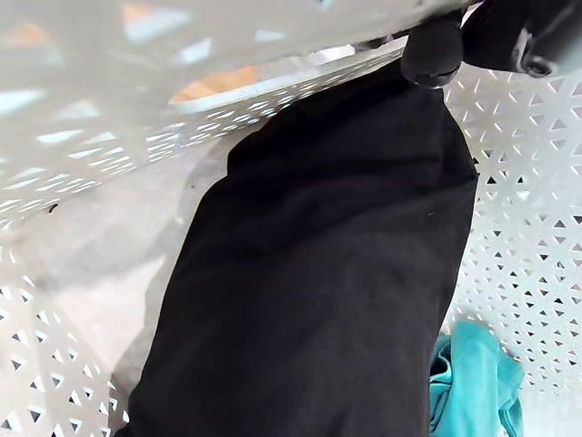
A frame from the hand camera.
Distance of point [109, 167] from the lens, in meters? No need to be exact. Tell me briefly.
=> Along the camera's viewing axis, point [109, 167] is 0.10 meters out.
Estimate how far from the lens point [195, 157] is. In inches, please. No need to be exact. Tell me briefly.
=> The camera sees point [195, 157] at a depth of 7 inches.
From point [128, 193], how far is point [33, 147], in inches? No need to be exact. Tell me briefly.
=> The distance separating point [128, 193] and point [33, 147] is roughly 5 inches.
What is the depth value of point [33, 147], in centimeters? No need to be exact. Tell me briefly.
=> In this image, the depth of point [33, 147] is roughly 5 centimeters.
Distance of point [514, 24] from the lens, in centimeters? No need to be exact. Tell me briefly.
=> The depth of point [514, 24] is 4 centimeters.
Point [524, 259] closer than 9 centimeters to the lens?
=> no
